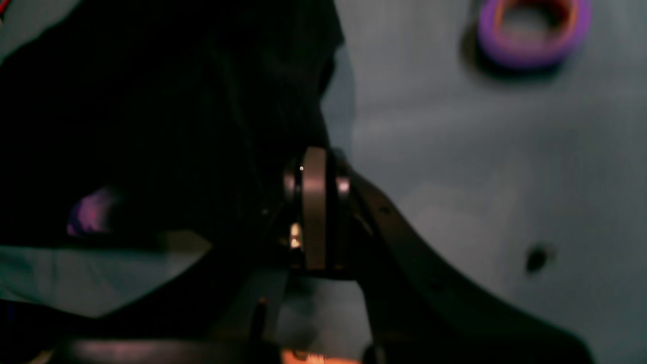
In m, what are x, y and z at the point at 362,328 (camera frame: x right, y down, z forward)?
(0.025, 0.094, 0.177)

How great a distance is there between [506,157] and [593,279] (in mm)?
72

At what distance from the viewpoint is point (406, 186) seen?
0.560 ft

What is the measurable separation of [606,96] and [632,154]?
3.1 cm

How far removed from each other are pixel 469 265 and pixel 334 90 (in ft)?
0.450

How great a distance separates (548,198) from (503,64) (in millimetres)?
77

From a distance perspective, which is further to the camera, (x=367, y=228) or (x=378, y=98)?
(x=378, y=98)

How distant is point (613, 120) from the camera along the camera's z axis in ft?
0.444

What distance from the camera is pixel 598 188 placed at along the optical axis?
13.6cm

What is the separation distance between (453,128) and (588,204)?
7.5cm

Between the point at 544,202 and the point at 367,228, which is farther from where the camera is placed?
the point at 544,202

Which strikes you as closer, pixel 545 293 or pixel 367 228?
pixel 367 228

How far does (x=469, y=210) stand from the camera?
0.157 m

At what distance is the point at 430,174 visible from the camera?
6.53 inches

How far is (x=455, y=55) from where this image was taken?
0.163m

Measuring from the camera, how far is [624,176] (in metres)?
0.132

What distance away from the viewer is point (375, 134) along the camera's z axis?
0.179 metres

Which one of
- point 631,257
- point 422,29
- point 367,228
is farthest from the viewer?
point 422,29

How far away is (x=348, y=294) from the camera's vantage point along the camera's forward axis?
180 mm

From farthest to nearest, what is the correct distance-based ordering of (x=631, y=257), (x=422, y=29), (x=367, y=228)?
(x=422, y=29) → (x=631, y=257) → (x=367, y=228)

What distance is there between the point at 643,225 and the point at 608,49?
0.290 feet

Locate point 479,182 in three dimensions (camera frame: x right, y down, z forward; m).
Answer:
(0.087, 0.000, 0.156)

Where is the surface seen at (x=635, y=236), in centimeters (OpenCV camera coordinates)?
(14.9, 2.6, 13.0)
